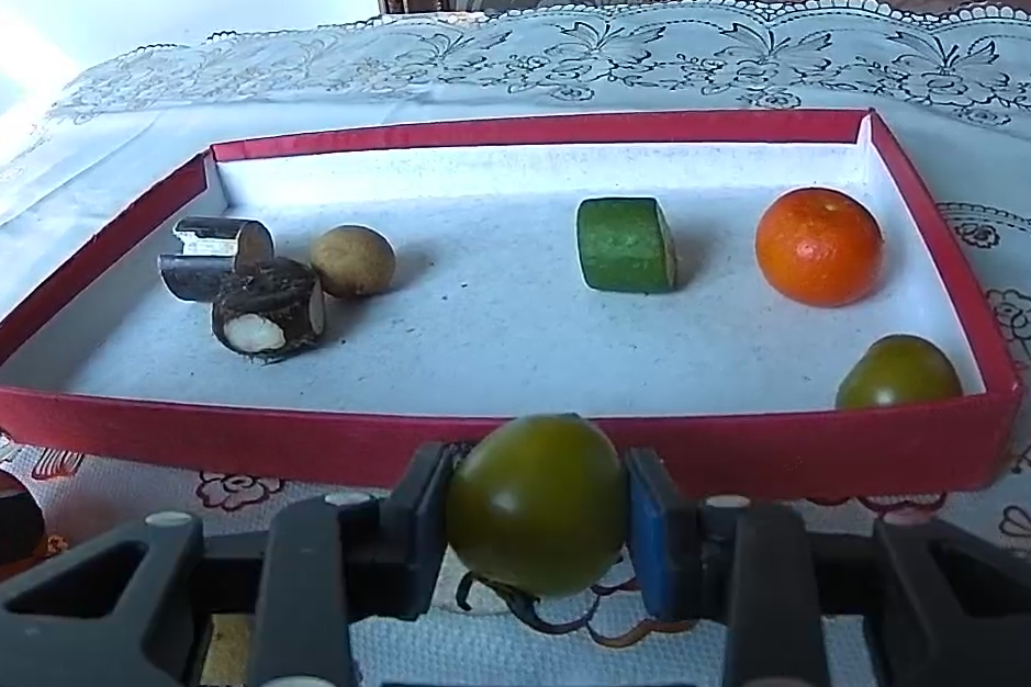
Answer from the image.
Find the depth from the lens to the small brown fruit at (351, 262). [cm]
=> 29.4 cm
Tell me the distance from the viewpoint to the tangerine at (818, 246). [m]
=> 0.254 m
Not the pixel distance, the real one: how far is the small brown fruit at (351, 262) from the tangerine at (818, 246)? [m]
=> 0.163 m
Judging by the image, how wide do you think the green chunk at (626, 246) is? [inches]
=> 1.3 in
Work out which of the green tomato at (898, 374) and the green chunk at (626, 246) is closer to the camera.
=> the green tomato
